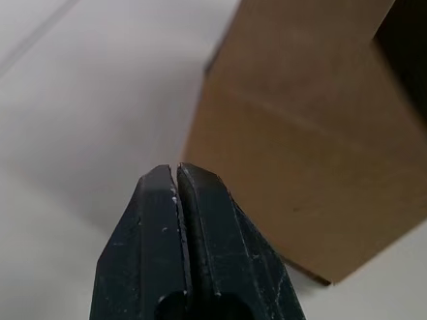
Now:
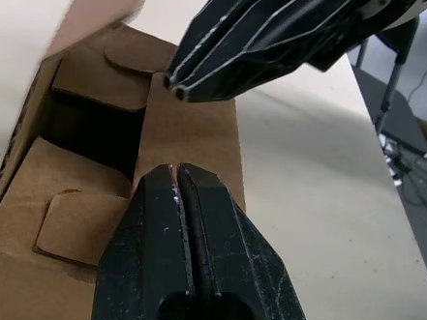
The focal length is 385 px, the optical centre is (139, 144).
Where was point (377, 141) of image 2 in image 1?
out of view
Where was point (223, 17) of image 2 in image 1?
moved
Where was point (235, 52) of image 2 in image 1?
moved
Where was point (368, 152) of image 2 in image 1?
out of view
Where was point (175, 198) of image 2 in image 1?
on the gripper
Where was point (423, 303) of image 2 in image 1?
out of view
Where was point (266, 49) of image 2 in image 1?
moved
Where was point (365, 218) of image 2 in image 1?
out of view
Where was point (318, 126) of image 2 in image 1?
out of view
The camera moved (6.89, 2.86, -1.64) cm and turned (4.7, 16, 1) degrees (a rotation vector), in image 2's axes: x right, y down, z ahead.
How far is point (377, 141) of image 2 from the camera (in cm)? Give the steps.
Match in image 1: out of view, so can't triangulate
Depth ~ 29.9 cm
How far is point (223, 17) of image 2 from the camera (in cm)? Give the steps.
Match in image 1: it moved, so can't triangulate
Depth ~ 10.0 cm
